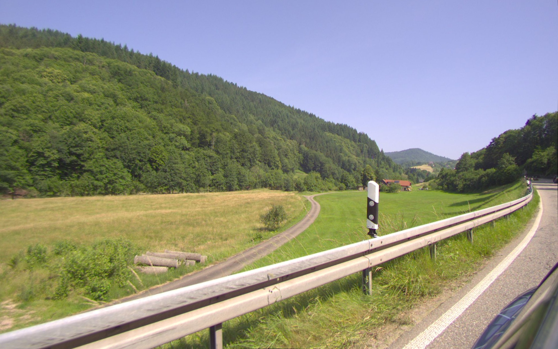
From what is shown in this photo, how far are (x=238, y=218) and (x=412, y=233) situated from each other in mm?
35082

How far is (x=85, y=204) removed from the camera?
241 feet

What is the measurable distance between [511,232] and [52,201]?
313ft

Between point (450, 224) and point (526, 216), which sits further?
point (450, 224)

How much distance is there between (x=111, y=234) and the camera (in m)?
40.7

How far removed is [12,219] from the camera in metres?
51.6

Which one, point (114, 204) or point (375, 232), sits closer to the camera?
point (375, 232)

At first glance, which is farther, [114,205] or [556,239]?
[114,205]

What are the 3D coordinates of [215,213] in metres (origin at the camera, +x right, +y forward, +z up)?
(-12.90, 61.84, -8.76)

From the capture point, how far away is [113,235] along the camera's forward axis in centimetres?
4070

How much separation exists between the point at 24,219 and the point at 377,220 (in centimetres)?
6722

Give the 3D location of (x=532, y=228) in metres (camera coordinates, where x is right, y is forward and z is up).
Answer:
(7.48, 8.38, -1.60)

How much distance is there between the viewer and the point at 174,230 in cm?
4688

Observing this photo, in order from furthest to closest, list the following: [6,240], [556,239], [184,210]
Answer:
[184,210] → [6,240] → [556,239]

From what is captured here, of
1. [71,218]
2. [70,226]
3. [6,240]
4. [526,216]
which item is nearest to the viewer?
[526,216]

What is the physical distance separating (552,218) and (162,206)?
253ft

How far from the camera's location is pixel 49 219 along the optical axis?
173ft

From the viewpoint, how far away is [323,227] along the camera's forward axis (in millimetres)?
52173

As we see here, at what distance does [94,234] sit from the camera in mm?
39869

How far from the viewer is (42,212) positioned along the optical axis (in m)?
60.9

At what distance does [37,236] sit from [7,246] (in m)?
4.23

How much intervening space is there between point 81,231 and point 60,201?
4767cm

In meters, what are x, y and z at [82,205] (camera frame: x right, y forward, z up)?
(-48.92, 73.17, -8.26)
